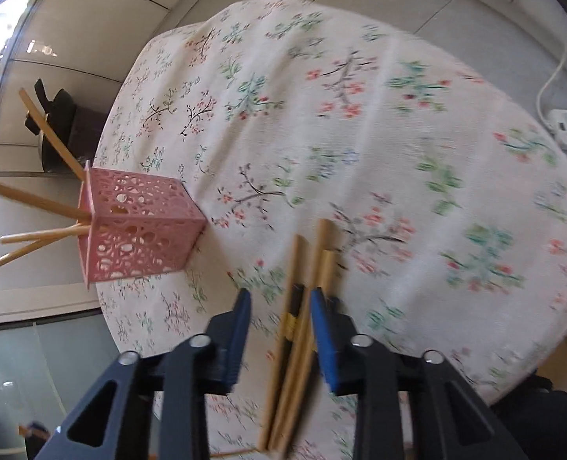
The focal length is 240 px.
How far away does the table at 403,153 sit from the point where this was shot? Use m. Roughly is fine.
approximately 0.12 m
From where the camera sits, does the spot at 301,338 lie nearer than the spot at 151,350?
yes
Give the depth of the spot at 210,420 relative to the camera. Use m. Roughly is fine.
approximately 0.22 m
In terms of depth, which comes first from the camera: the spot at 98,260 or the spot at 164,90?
the spot at 98,260
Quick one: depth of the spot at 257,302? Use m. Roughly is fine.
approximately 0.18 m
